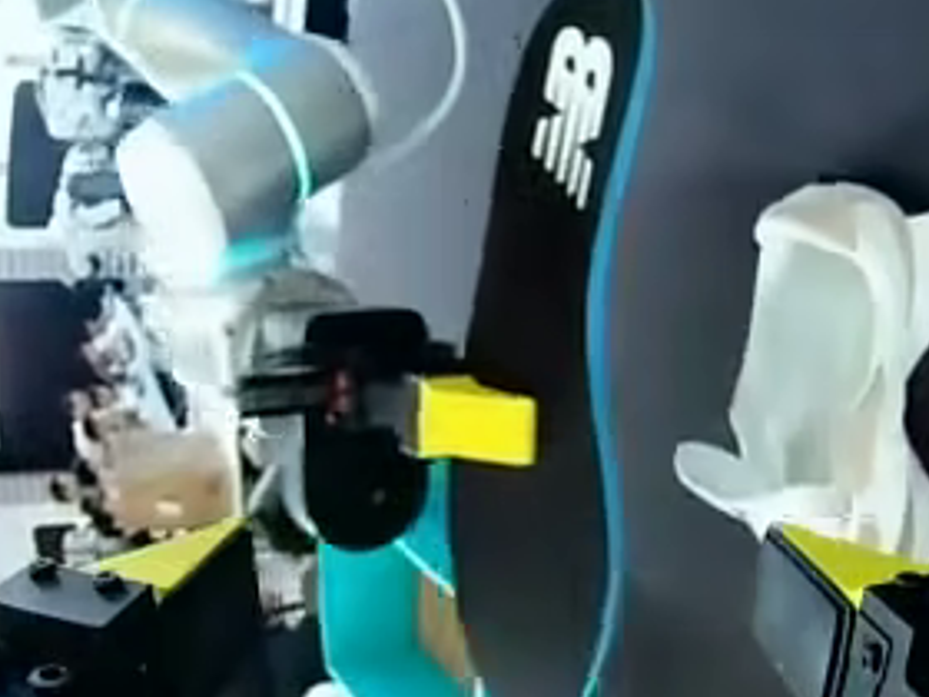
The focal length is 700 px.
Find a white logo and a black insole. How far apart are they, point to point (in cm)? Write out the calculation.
White logo: pixel (578, 68), depth ~ 19.3 cm
Black insole: pixel (535, 549), depth ~ 20.8 cm
Gap in the image plane ~ 14.5 cm
Depth gap = 20.8 - 19.3 = 1.5 cm
Distance = sqrt(gap in the image plane**2 + depth gap**2) = sqrt(14.5**2 + 1.5**2) = 14.6 cm
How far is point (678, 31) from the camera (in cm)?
51.7
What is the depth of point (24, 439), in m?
5.254
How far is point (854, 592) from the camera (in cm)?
6.9
